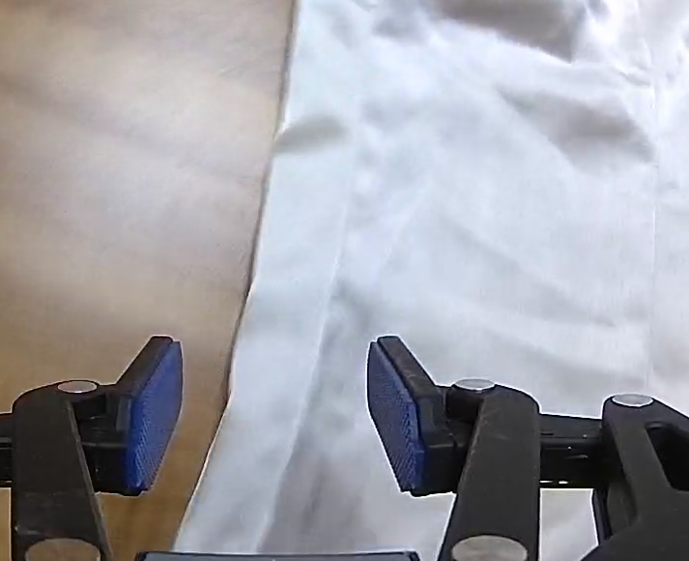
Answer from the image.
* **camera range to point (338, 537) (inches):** 8
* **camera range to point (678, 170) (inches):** 11
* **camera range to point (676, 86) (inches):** 11
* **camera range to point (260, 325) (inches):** 8
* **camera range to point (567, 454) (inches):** 4
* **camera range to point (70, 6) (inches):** 8
